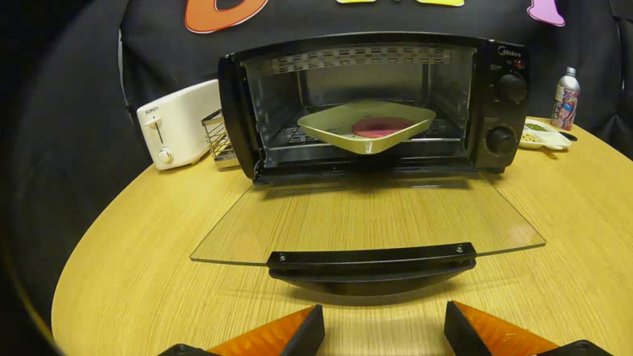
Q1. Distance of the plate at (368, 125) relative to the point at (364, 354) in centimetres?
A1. 25.6

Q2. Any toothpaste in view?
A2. No.

